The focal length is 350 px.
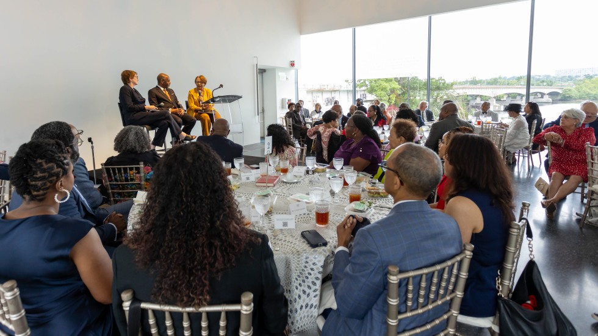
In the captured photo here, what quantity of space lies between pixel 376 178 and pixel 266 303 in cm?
216

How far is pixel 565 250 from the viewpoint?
329 cm

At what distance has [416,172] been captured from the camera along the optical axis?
132 cm

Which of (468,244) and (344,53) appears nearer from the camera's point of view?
(468,244)

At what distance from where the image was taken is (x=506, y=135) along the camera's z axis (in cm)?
672

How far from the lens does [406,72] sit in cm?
1069

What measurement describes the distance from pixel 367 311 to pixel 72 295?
3.71ft

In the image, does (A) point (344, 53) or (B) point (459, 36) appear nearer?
(B) point (459, 36)

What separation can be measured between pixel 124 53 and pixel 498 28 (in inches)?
356

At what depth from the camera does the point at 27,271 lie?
1.22 metres

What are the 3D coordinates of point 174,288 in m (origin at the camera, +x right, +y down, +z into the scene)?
(-0.37, 0.36, 1.04)

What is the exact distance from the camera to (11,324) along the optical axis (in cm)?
105

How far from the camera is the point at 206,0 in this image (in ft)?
27.8

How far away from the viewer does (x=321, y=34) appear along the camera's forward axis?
11688 mm

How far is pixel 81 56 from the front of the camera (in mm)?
6312

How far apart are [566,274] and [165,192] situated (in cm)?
329

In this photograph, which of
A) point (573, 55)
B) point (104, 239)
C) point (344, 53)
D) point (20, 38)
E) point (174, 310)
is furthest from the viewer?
point (344, 53)

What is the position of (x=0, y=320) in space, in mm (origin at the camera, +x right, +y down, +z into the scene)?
(-923, 472, 1072)

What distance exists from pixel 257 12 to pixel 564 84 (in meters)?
8.22

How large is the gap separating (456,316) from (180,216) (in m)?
1.11

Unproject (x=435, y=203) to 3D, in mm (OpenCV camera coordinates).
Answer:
(902, 233, 2283)

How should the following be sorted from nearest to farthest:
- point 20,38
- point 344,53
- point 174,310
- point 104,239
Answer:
1. point 174,310
2. point 104,239
3. point 20,38
4. point 344,53
